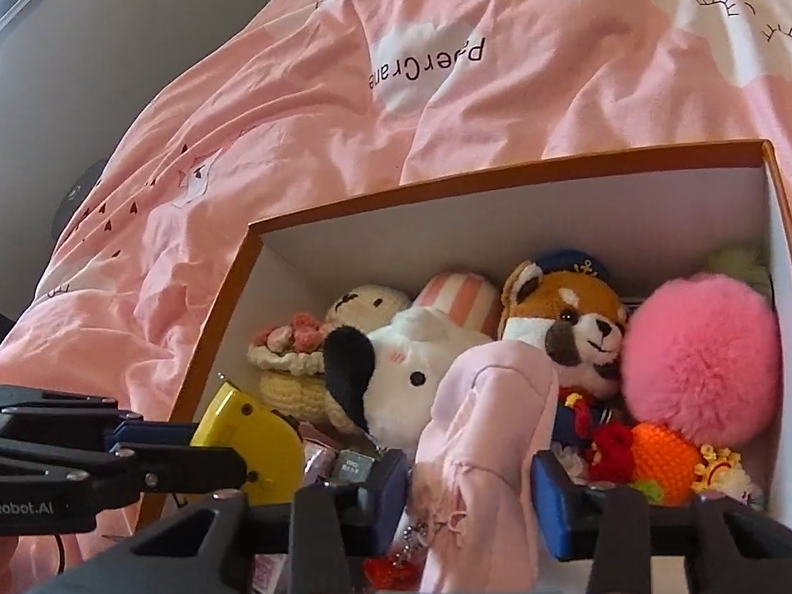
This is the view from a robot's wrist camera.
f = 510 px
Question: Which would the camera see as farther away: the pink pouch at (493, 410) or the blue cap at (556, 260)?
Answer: the blue cap

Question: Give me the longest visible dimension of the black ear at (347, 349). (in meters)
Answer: 0.046 m

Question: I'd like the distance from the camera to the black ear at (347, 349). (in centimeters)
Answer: 25.0 cm

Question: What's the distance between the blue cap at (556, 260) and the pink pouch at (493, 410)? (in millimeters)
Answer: 138 mm

